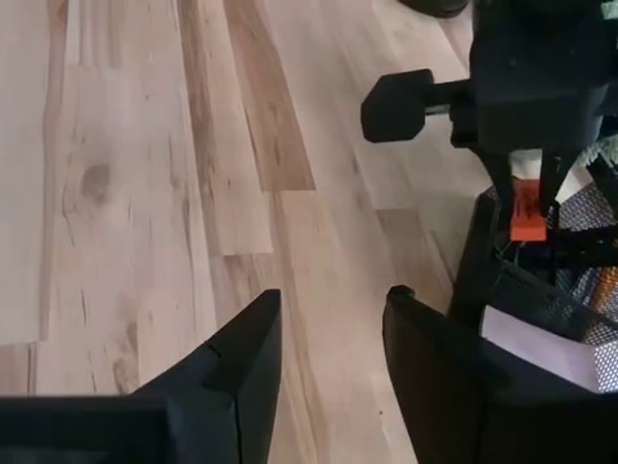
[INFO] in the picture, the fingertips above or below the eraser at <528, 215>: Below.
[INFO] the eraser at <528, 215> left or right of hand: Right.
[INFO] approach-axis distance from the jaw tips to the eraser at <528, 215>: 0.183 m.
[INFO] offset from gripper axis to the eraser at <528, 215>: 0.150 m right / 0.035 m down.
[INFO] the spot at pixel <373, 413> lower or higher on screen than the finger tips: Lower.
